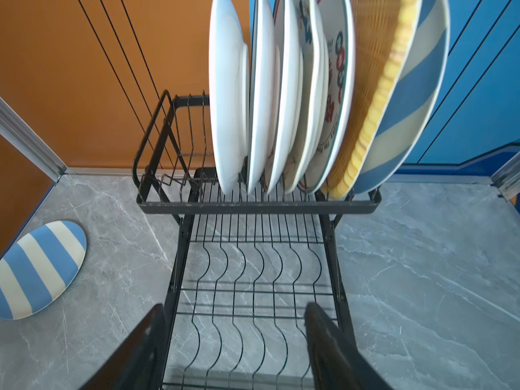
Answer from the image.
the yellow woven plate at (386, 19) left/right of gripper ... right
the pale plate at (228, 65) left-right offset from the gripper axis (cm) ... left by 0.8
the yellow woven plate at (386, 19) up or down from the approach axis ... up
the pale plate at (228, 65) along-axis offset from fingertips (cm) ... 13.4
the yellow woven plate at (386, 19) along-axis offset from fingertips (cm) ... 12.5
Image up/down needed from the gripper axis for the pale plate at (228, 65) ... up
